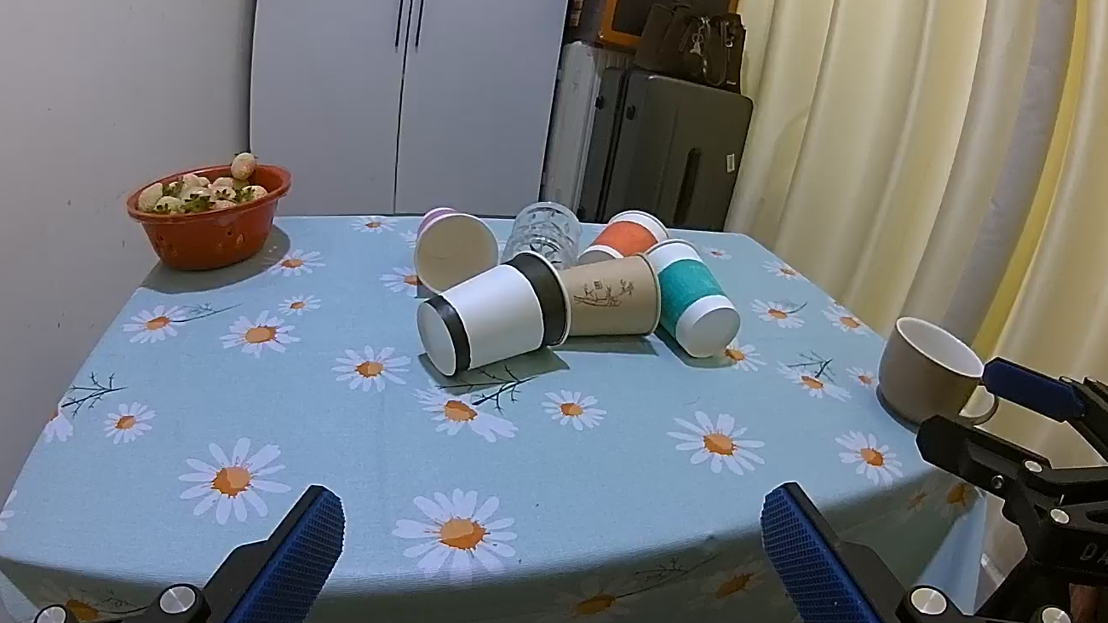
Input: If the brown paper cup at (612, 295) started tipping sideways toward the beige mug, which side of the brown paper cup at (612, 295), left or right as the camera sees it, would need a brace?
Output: right
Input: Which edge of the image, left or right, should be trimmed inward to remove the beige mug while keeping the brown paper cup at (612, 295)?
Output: right
